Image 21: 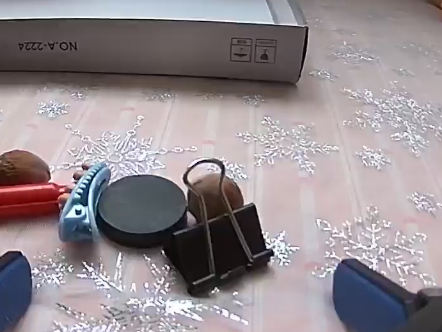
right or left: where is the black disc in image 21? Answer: left
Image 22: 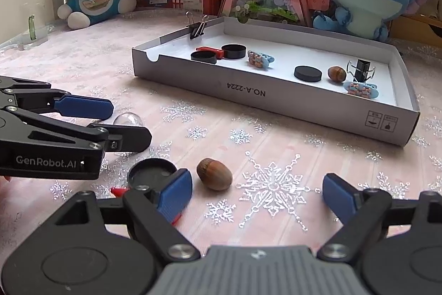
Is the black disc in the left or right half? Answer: right
